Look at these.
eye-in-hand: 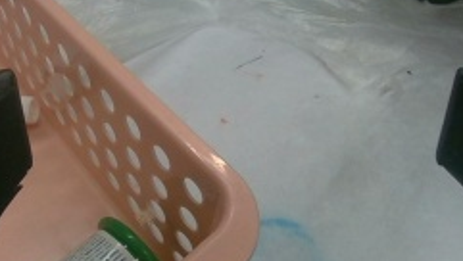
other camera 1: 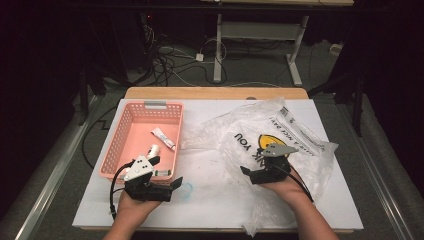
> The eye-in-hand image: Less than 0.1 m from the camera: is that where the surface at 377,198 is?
no
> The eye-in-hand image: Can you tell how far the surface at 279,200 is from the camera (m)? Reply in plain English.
It's about 0.204 m away.
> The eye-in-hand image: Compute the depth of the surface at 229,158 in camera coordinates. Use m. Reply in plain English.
That's 0.217 m.
